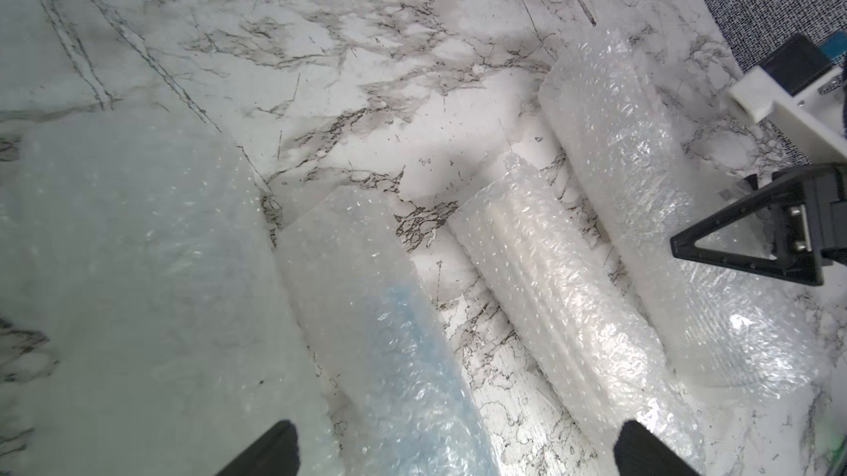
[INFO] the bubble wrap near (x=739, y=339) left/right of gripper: right
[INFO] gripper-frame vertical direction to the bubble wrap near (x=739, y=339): down
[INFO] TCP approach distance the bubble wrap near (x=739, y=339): 12.5 cm
